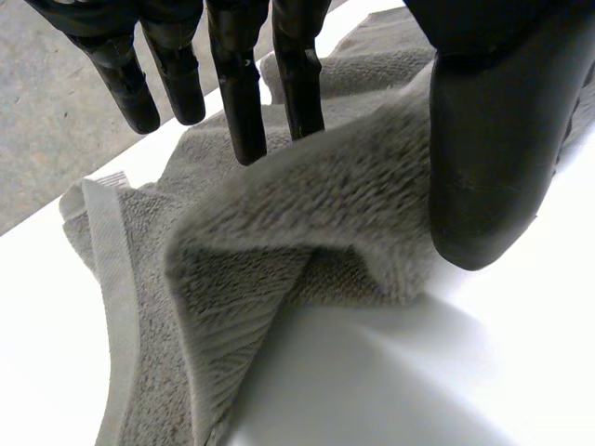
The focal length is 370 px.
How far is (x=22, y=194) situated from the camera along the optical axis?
60.7cm

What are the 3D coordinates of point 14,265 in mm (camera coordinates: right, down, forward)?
(-358, 49, 456)

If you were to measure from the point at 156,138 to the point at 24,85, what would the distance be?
0.678 ft

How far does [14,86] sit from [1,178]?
148 mm

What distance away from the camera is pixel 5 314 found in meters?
0.36

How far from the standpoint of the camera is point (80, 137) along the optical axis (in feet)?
2.07

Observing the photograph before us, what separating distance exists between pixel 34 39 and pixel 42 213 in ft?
0.89

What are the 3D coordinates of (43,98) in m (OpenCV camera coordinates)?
(-0.415, -0.207, 0.588)

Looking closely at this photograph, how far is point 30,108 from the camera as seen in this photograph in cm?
58.1

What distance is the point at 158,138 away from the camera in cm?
63.5

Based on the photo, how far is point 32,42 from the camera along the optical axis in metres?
0.56

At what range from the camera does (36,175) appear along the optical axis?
61.1 cm

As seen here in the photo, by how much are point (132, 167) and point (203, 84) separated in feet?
0.82

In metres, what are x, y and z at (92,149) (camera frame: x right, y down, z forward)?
(-0.366, -0.137, 0.645)

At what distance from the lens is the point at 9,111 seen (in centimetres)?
56.9

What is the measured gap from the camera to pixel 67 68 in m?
0.59
